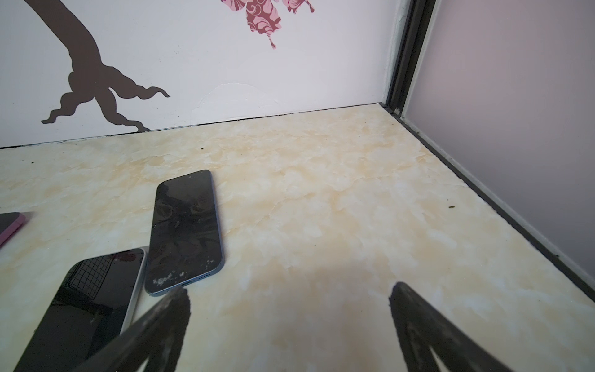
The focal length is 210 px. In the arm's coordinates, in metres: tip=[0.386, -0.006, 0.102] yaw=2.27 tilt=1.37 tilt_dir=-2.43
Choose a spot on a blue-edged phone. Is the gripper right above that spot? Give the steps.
Blue-edged phone: at (185, 225)
Where the gripper would land: (294, 356)
Gap right in the picture: about -0.117 m
Gap up in the picture: about 0.109 m
Picture right, in the arm's axes = (cos(yaw), sin(yaw)) = (cos(2.27), sin(2.27)) = (-0.644, 0.765)
Picture up, in the arm's axes = (-sin(yaw), cos(yaw)) = (-0.765, -0.644)
Move = gap right * picture right + gap up * picture up = -0.117 * (-0.644, 0.765) + 0.109 * (-0.765, -0.644) = (-0.008, -0.160) m
New position = tip + move = (0.386, -0.006) + (-0.008, -0.160) = (0.378, -0.166) m
Length of the move = sqrt((-0.008)^2 + (-0.160)^2) = 0.160 m
Lined up (within 0.02 m)? 0.160 >= 0.02, so no
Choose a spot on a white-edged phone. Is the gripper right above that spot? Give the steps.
White-edged phone: at (93, 289)
Where the gripper would land: (294, 356)
Gap right in the picture: about -0.179 m
Gap up in the picture: about 0.047 m
Picture right, in the arm's axes = (cos(yaw), sin(yaw)) = (cos(2.27), sin(2.27)) = (-0.644, 0.765)
Picture up, in the arm's axes = (-sin(yaw), cos(yaw)) = (-0.765, -0.644)
Move = gap right * picture right + gap up * picture up = -0.179 * (-0.644, 0.765) + 0.047 * (-0.765, -0.644) = (0.079, -0.167) m
New position = tip + move = (0.386, -0.006) + (0.079, -0.167) = (0.465, -0.173) m
Length of the move = sqrt(0.079^2 + (-0.167)^2) = 0.185 m
Lined up (within 0.02 m)? 0.185 >= 0.02, so no
